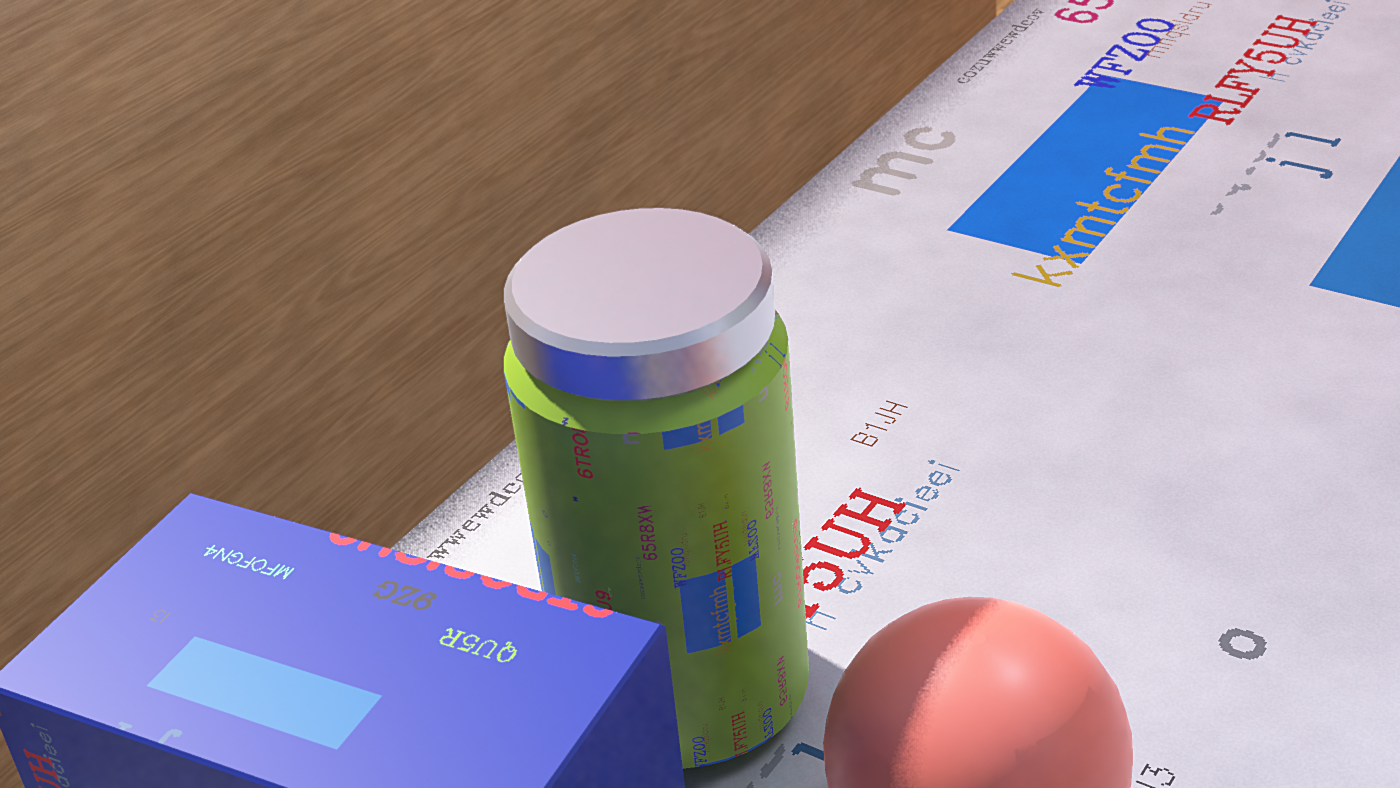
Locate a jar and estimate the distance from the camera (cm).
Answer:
(667, 455), 39.8 cm

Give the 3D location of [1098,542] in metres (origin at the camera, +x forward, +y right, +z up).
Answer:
(0.516, 0.109, -0.041)

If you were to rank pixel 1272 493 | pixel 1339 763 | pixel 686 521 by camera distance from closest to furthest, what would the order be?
pixel 686 521 < pixel 1339 763 < pixel 1272 493

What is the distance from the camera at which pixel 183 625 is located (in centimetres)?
39.0

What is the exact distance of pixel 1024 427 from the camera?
1.839ft

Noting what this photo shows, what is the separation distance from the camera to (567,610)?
385mm

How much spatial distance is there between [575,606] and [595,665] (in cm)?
1.8

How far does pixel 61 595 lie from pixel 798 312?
1.068 feet

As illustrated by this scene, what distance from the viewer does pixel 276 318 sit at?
80.3cm

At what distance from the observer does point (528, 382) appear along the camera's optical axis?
408 millimetres

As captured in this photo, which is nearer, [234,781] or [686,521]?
[234,781]

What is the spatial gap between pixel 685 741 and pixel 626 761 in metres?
0.07

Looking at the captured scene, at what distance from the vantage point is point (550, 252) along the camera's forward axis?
1.371 feet

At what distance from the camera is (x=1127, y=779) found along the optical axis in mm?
398

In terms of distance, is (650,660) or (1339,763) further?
(1339,763)

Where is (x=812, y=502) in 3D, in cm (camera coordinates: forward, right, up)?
(54.0, 3.2, -3.1)

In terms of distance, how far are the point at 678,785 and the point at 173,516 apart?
0.416 feet

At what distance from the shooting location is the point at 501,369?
950mm
